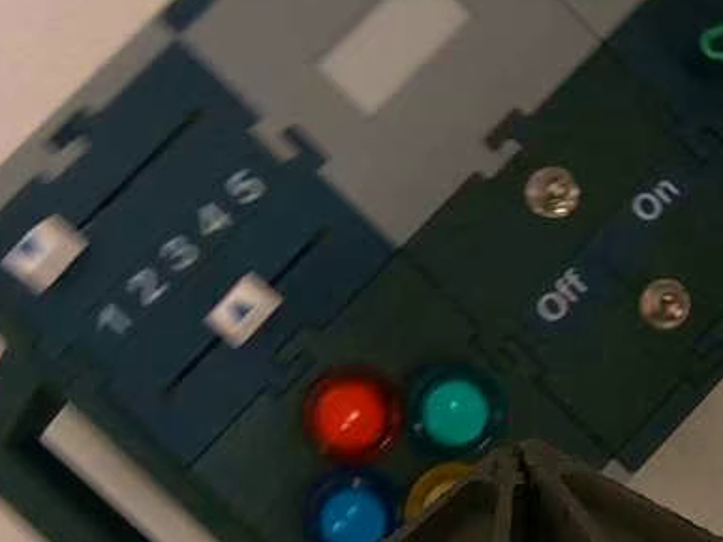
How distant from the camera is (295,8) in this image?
279 millimetres

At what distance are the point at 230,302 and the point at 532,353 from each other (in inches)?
3.91

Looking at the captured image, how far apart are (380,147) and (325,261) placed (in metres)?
0.04

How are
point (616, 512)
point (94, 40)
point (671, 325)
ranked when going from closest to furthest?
point (616, 512) → point (671, 325) → point (94, 40)

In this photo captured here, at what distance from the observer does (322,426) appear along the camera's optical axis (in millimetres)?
257

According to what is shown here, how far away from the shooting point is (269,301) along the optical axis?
26.6 centimetres

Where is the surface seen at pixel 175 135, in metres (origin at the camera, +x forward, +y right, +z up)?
(0.276, -0.058, 0.043)

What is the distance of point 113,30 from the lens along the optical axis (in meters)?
0.37

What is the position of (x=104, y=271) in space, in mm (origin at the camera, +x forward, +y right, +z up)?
(272, -81, -1)

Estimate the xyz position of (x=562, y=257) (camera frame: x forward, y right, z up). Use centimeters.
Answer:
(26.8, 6.7, 0.4)

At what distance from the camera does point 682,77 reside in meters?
0.27

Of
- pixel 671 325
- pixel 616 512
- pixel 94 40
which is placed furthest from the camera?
pixel 94 40

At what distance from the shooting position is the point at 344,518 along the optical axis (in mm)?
255

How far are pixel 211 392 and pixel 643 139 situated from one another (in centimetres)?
16.6

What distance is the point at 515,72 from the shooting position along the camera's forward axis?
10.81 inches

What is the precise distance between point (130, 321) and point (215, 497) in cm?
6.3

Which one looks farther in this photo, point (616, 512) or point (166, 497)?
point (166, 497)

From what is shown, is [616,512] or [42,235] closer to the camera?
[616,512]

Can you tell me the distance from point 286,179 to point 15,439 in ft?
0.39

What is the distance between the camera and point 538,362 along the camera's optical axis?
265 millimetres

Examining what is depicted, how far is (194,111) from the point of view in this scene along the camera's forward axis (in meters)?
0.28

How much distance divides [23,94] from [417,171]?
0.19 meters
